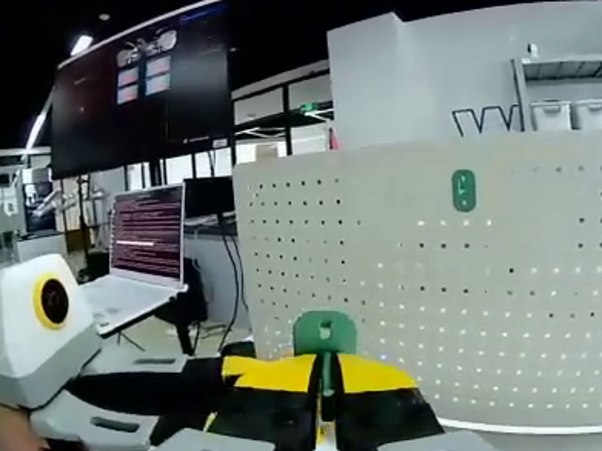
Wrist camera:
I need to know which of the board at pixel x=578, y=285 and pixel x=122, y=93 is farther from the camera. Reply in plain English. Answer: Between the board at pixel x=578, y=285 and pixel x=122, y=93, the one lying at greater depth is pixel x=122, y=93.
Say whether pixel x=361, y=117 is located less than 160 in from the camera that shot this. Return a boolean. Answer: True
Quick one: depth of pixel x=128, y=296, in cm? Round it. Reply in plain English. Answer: Relative to the camera, pixel x=128, y=296 sits at a depth of 68 cm.
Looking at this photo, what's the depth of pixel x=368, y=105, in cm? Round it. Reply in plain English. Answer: Measured from the camera, pixel x=368, y=105 is 271 cm away.
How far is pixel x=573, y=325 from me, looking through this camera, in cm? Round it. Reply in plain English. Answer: In this image, the depth of pixel x=573, y=325 is roughly 25 cm.
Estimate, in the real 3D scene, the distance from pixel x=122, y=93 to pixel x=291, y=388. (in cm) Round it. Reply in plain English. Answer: The straight-line distance between pixel x=122, y=93 and pixel x=291, y=388 is 79 cm.
